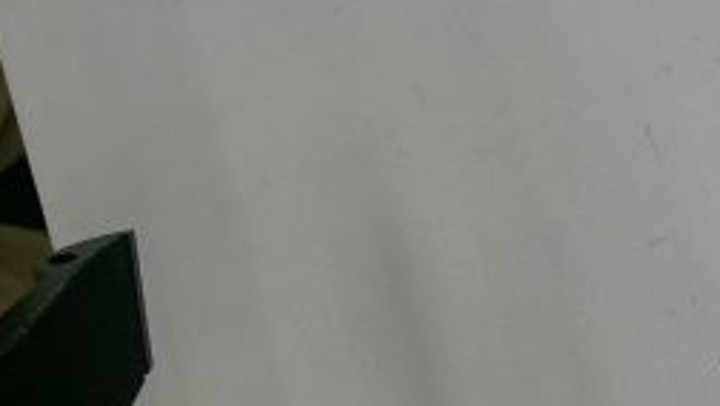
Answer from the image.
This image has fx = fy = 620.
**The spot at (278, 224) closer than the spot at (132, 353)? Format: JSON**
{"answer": false}

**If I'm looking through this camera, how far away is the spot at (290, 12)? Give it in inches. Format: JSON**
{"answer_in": 10.2}

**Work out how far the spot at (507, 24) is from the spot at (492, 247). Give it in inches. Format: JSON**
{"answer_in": 3.7}

